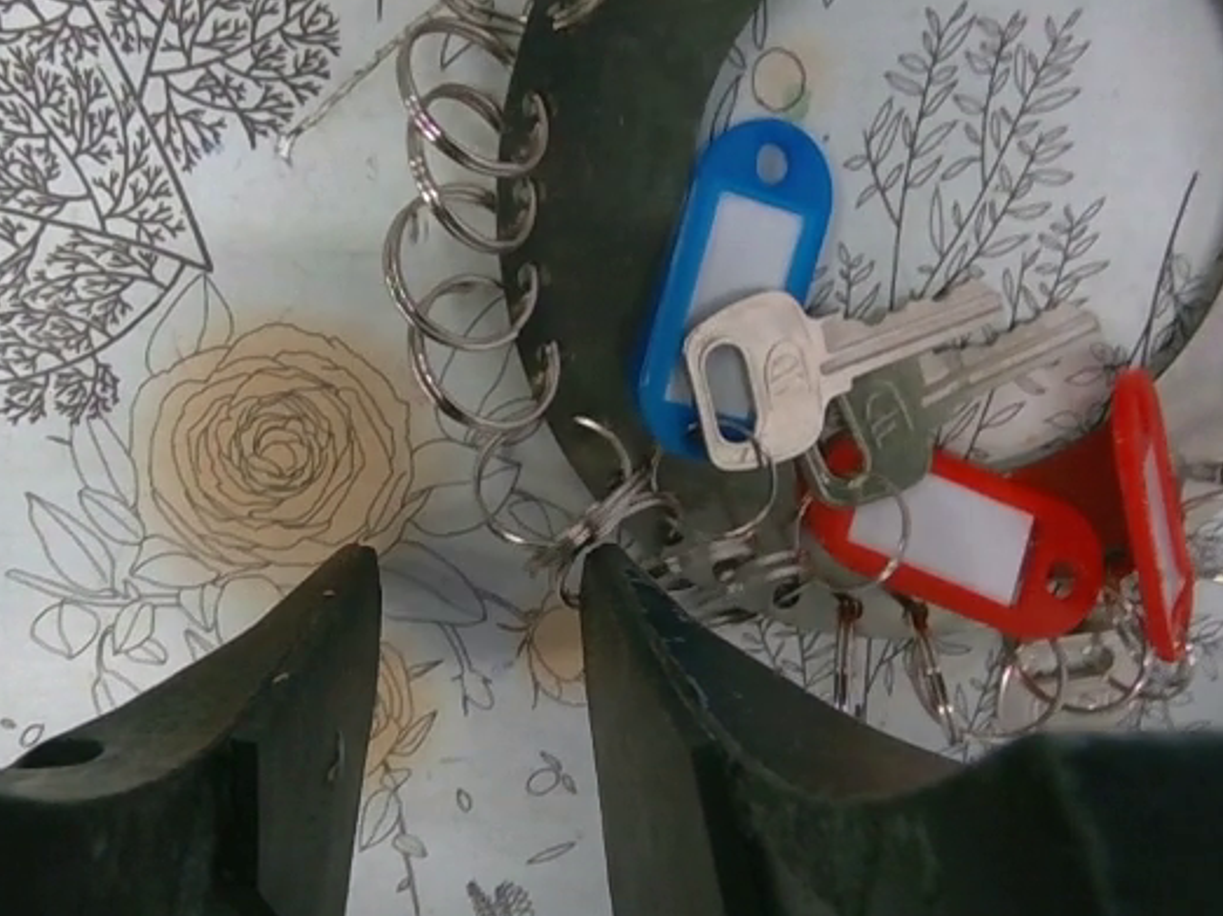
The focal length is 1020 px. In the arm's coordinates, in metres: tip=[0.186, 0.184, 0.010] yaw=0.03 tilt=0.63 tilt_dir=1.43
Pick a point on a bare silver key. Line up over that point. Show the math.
Bare silver key: at (807, 354)
Spot straight below the gripper: (472, 550)
Error right in the picture ≈ 0.048 m
Error up in the picture ≈ 0.031 m
Picture right, in the arm's axes = (cos(yaw), sin(yaw)) = (cos(0.03), sin(0.03)) = (1.000, 0.030)
Picture up, in the arm's axes = (-sin(yaw), cos(yaw)) = (-0.030, 1.000)
Move = error right × picture right + error up × picture up = 0.048 × (1.000, 0.030) + 0.031 × (-0.030, 1.000) = (0.047, 0.032) m
New position = tip + move = (0.186, 0.184) + (0.047, 0.032) = (0.233, 0.216) m
Length of the move = √(0.047² + 0.032²) = 0.057 m
Lined up already (within 0.02 m)? 0.057 ≥ 0.02, so no
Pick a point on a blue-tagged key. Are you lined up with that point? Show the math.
Blue-tagged key: at (760, 197)
Spot straight below the gripper: (472, 550)
Error right in the picture ≈ 0.041 m
Error up in the picture ≈ 0.053 m
Picture right, in the arm's axes = (cos(yaw), sin(yaw)) = (cos(0.03), sin(0.03)) = (1.000, 0.030)
Picture up, in the arm's axes = (-sin(yaw), cos(yaw)) = (-0.030, 1.000)
Move = error right × picture right + error up × picture up = 0.041 × (1.000, 0.030) + 0.053 × (-0.030, 1.000) = (0.039, 0.054) m
New position = tip + move = (0.186, 0.184) + (0.039, 0.054) = (0.225, 0.238) m
Length of the move = √(0.039² + 0.054²) = 0.067 m
Lined up (within 0.02 m)? 0.067 ≥ 0.02, so no
